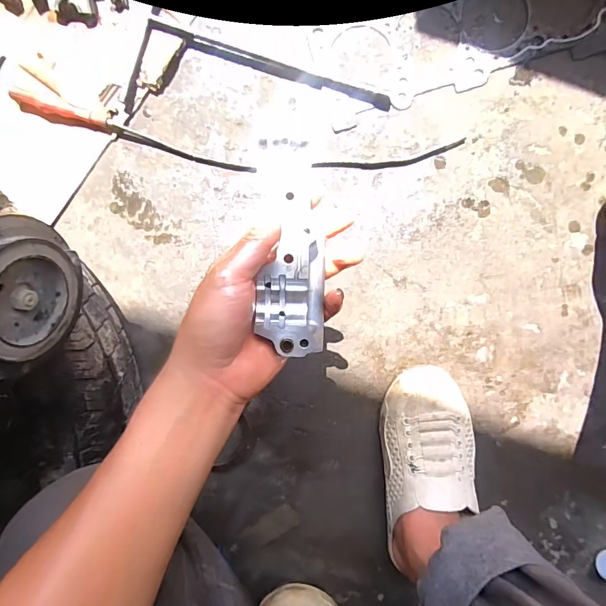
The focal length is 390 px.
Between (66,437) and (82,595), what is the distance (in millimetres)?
191

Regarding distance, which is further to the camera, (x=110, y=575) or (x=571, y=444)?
(x=571, y=444)

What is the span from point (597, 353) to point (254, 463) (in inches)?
17.51

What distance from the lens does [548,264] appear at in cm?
47.1

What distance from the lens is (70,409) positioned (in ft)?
1.205

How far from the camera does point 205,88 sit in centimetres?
47.0

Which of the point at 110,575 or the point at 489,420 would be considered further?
the point at 489,420

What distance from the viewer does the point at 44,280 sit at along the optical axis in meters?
0.265

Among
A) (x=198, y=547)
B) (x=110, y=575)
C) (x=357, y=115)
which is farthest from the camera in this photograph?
(x=357, y=115)

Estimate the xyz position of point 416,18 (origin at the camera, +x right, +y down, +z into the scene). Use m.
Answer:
(0.131, -0.329, 0.454)

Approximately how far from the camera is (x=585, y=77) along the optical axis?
1.483ft

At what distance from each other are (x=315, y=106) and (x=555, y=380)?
1.446ft

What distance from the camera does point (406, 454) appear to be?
0.439 metres

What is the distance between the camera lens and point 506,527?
29.9 centimetres

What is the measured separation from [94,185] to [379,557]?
587 mm

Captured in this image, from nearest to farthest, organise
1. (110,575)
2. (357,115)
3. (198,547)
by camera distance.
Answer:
1. (110,575)
2. (198,547)
3. (357,115)

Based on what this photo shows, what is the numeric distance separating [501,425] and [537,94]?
1.301ft

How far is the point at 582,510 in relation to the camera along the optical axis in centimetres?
50.0

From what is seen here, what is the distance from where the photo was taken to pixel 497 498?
0.495m

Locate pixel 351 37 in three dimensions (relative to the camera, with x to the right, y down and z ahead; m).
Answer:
(0.057, -0.312, 0.460)

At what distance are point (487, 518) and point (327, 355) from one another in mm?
235

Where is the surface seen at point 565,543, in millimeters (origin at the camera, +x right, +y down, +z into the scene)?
(334, 307, 501)

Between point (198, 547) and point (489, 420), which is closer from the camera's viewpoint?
point (198, 547)
